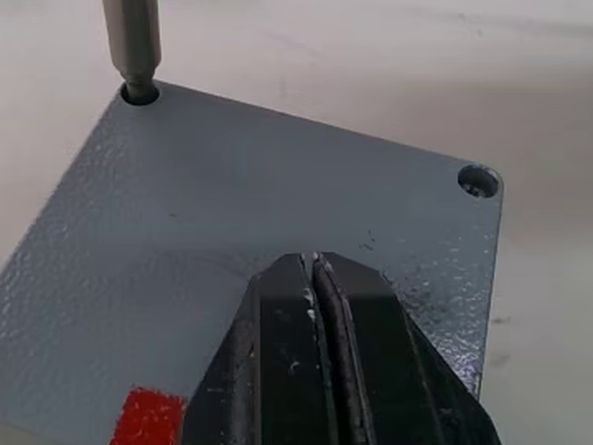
How far from the camera would you say the surface at (x=78, y=216) is?
A. 22.6cm B. 11.0cm
-> B
Compute the depth of the surface at (x=252, y=180) in camera coordinates.
A. 11.9cm B. 6.3cm
-> A
Of the surface at (x=320, y=254) and the surface at (x=307, y=139), which lies nearer to the camera?
A. the surface at (x=320, y=254) B. the surface at (x=307, y=139)
-> A
Can you tell if the surface at (x=191, y=109) is closer to the camera than the surface at (x=361, y=381)?
A. Yes B. No
-> B
Give the 3D distance separating the surface at (x=307, y=139) and the surface at (x=361, y=363).
A. 9.6cm B. 6.5cm
-> B
What's the depth to the surface at (x=361, y=363)?
A. 6.9cm B. 4.7cm C. 3.3cm
-> A
